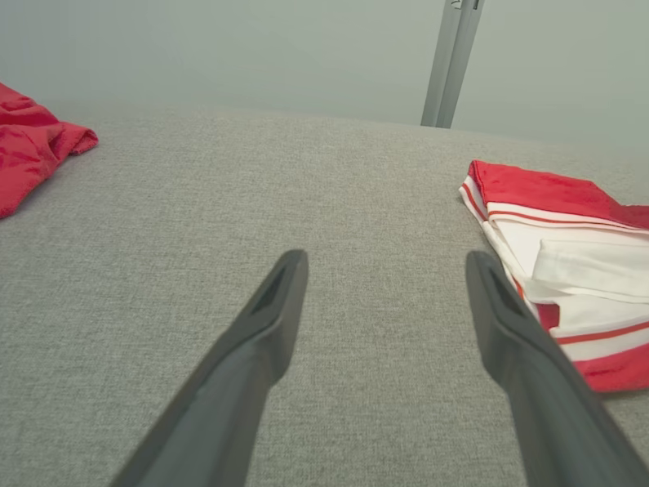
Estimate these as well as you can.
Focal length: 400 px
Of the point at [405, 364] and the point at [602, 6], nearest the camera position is the point at [405, 364].
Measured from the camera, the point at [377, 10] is 66.4 cm away.
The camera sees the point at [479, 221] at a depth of 29.2 cm.
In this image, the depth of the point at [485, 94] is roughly 75.4 cm.
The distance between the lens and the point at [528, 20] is 66.9 cm.
